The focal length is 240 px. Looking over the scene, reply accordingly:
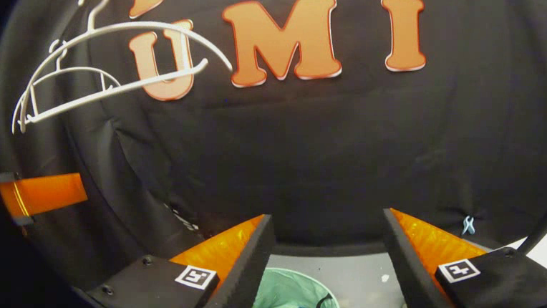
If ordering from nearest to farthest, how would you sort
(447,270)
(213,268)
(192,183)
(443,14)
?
1. (447,270)
2. (213,268)
3. (443,14)
4. (192,183)

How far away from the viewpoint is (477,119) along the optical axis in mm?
683

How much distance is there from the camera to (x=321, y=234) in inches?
44.62

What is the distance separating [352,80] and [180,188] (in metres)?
0.94

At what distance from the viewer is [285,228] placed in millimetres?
1121

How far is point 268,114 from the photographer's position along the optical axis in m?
0.80

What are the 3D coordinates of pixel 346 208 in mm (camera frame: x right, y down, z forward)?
(329, 301, 1006)

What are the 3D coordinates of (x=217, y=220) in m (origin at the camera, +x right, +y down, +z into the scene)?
(-0.306, 0.398, 1.143)

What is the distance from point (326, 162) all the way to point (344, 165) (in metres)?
0.08

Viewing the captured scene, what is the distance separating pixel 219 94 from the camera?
2.555ft

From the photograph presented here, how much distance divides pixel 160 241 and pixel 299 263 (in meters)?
0.82

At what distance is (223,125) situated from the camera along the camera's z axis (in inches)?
33.17

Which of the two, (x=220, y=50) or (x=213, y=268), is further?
(x=220, y=50)

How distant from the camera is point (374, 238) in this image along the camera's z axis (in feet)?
3.70

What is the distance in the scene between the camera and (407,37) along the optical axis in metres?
0.58

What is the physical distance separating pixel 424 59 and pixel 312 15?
1.446ft

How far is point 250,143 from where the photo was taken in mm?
868

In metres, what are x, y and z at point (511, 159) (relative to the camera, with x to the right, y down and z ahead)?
(1.252, 0.111, 0.729)

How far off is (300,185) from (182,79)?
2.177 ft

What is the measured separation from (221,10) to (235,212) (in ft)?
3.20

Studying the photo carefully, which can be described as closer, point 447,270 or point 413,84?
point 447,270

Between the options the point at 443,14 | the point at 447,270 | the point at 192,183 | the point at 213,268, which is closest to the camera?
the point at 447,270

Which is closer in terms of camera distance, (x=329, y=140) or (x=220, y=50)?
(x=220, y=50)
